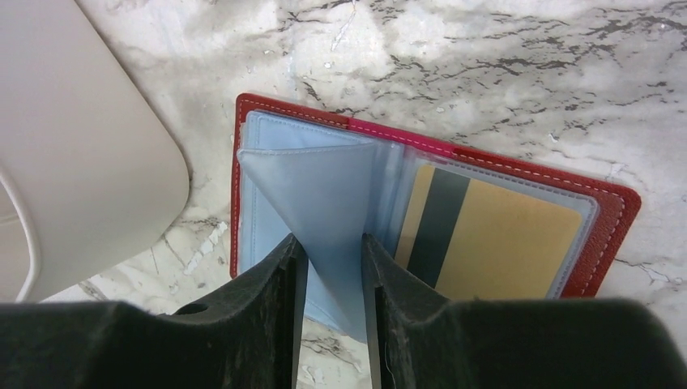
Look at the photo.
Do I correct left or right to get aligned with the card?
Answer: Right.
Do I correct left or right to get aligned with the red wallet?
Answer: Right.
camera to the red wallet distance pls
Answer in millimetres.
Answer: ~110 mm.
